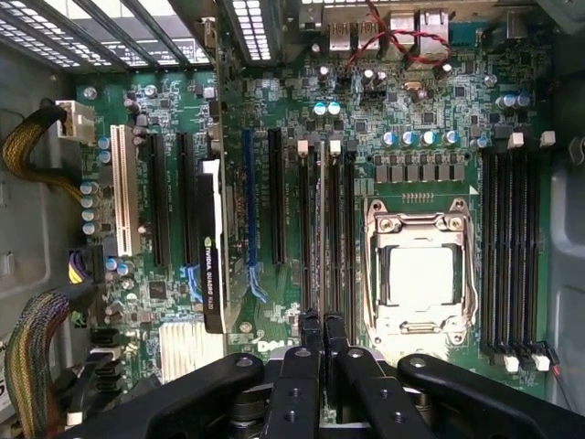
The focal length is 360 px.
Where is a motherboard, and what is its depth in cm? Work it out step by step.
Position in the image: (409, 192)
Edges: (83, 210), (548, 210)
Span in the image = 548 − 83 = 465 px
Actual span ≈ 31.9 cm
Distance from the camera = focal length × actual span / span in the image = 360 × 31.9 / 465 = 24.7 cm
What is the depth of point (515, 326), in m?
0.248
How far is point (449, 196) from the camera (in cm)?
24.7
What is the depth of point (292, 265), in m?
0.253
